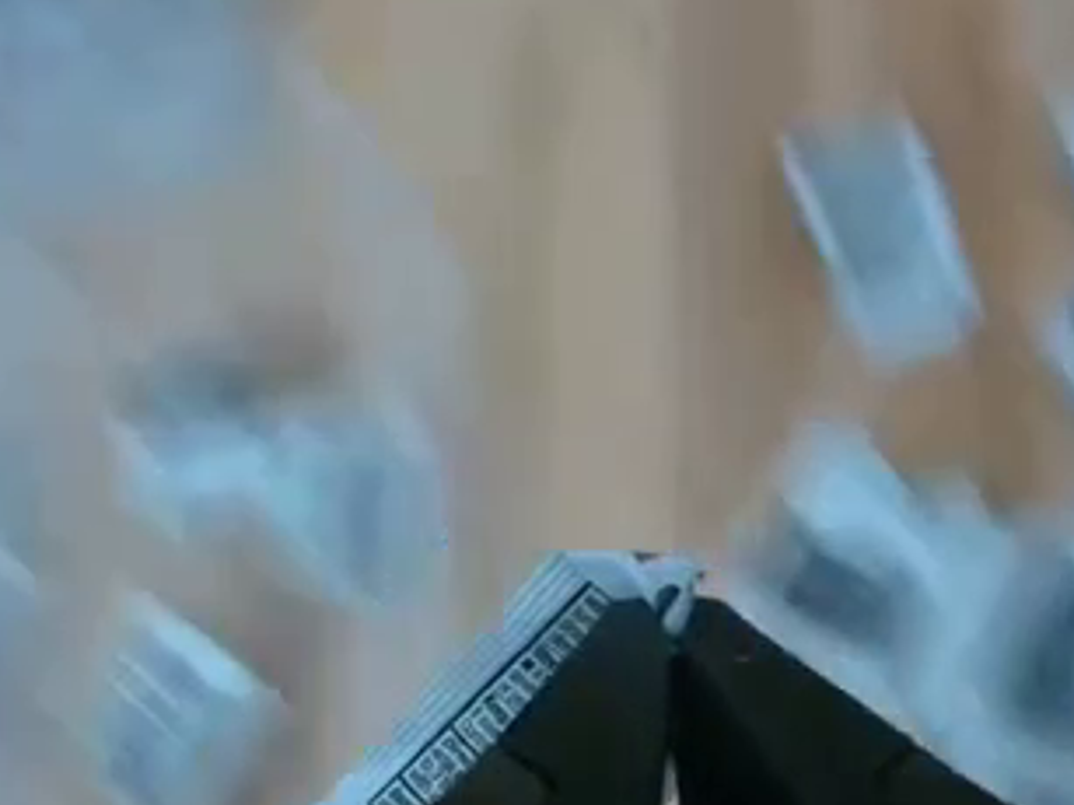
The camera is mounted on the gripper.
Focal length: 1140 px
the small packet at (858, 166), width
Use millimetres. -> 30 mm or so.
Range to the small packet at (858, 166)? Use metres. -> Estimated at 0.262 m.
